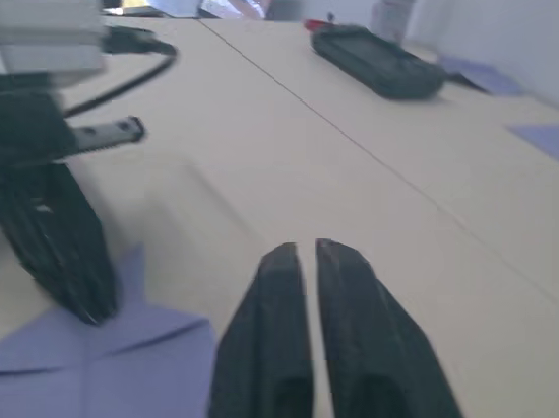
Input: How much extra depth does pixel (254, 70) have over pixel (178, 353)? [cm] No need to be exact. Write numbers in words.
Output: thirty-two centimetres
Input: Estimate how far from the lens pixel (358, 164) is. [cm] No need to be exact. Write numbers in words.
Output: thirty-five centimetres
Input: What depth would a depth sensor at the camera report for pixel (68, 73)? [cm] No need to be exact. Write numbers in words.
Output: sixteen centimetres
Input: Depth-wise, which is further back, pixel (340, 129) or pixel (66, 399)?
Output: pixel (340, 129)
